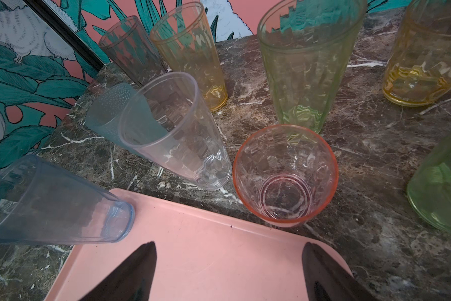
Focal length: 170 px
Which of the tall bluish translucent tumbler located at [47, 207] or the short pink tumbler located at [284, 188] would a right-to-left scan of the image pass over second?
the tall bluish translucent tumbler
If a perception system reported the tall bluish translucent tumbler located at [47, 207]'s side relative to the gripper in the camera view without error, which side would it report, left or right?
left
